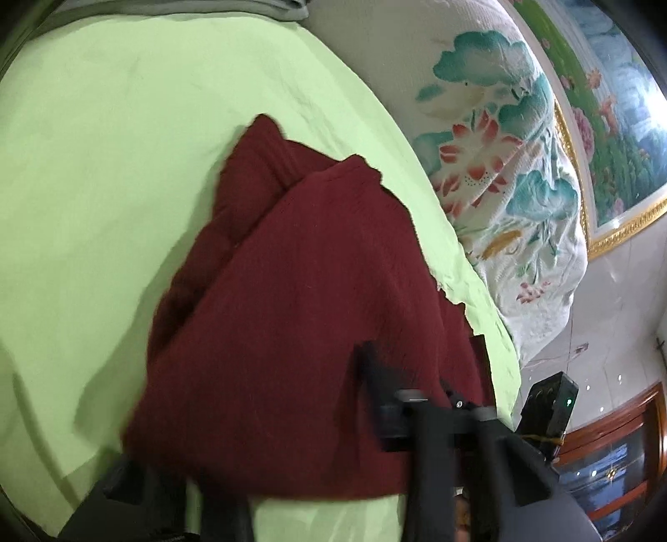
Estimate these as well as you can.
Q: Compare the depth of pixel [284, 404] and pixel [250, 467]; which is closer to the camera?
A: Pixel [250, 467]
Q: What's the distance from my viewpoint to pixel [215, 115]? No need to be exact. Write numbers in words.
A: One hundred thirty-four millimetres
Q: Which sits further from the lens, pixel [295, 386] or pixel [530, 370]?
A: Pixel [530, 370]
Q: Has pixel [200, 104] got more than 300 millimetres of space between it and the camera? Write 1 for yes and 0 for no.
A: 0
